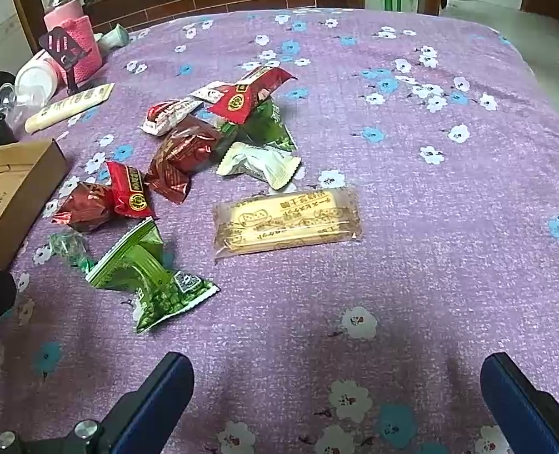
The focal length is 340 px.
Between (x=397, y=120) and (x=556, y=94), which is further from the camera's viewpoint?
(x=556, y=94)

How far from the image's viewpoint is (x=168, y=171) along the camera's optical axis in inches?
9.24

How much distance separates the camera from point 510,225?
17.6 cm

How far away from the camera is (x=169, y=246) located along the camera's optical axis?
0.214 meters

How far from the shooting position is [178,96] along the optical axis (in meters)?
0.346

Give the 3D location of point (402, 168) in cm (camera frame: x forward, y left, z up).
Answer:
(22.5, -8.4, 4.2)

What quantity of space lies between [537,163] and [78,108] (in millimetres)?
508

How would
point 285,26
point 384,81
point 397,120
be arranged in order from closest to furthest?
1. point 397,120
2. point 384,81
3. point 285,26

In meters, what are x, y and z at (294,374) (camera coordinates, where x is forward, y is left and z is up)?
(0.150, -0.005, -0.069)

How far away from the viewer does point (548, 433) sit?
5.0 cm

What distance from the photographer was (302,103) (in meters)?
0.297

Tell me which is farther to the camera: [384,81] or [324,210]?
[384,81]

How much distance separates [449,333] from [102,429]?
0.151 m

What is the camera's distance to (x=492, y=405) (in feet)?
0.269

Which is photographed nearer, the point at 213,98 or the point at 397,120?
the point at 397,120

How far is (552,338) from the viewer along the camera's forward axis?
12.6 cm

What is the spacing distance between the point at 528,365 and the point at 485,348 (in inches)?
0.99

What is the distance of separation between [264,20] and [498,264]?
1.467 feet

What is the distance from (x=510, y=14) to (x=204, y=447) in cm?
454.7

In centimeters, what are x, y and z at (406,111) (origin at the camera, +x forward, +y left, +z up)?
(26.8, -10.5, 10.1)

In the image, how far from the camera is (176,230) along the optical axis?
0.222m

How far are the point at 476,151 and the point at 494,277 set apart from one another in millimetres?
112

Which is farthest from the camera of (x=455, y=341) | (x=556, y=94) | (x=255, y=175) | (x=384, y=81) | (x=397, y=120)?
(x=556, y=94)
